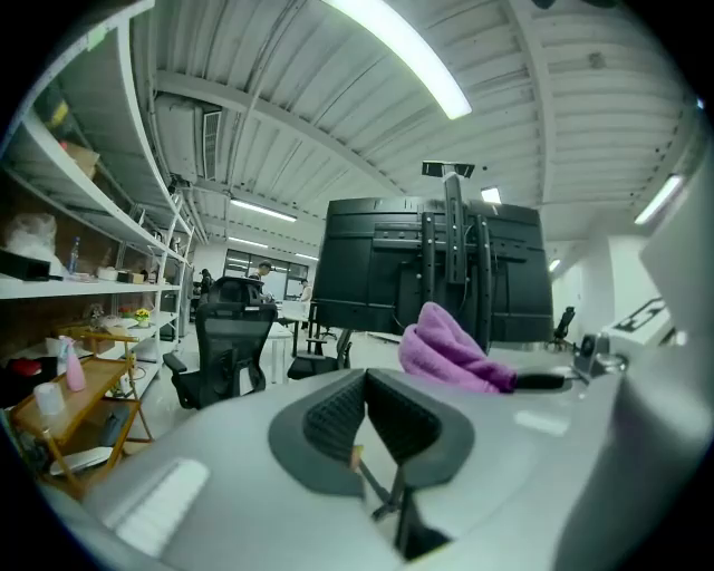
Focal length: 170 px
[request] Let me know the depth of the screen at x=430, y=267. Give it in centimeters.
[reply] 57.4
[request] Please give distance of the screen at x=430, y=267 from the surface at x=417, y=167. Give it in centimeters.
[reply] 200.9
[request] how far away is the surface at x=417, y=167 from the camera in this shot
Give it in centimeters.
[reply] 186.7
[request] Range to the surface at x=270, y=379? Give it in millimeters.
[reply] 1744
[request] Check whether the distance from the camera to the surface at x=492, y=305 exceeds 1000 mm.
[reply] No
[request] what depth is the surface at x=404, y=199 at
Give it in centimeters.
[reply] 80.5
